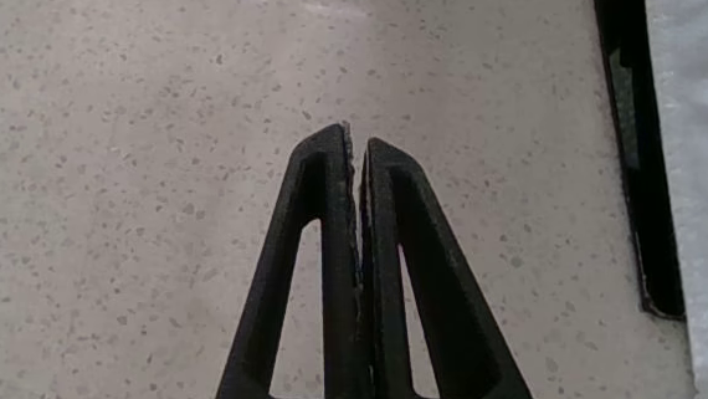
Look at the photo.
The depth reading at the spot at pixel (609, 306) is 28 cm.
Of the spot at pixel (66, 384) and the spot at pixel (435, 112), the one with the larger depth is the spot at pixel (435, 112).
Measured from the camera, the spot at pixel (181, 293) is 27 cm away.
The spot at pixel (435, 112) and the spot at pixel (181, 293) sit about 11 cm from each other.
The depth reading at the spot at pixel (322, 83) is 30 cm.
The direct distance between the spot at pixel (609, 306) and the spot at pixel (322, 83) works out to 13 cm.
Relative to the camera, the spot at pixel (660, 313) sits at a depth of 28 cm.
